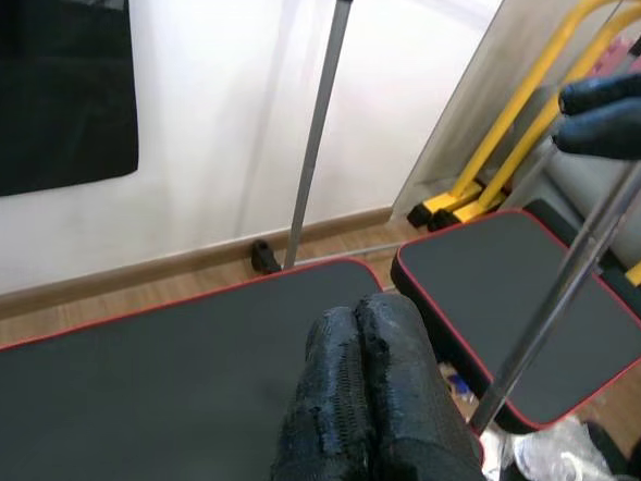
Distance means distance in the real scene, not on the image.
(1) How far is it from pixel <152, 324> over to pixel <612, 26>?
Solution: Roughly 116.7 cm.
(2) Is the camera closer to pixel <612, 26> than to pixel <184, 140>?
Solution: No.
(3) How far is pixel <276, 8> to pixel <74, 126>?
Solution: Roughly 32.9 cm.
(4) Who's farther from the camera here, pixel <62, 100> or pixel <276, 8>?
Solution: Pixel <276, 8>.
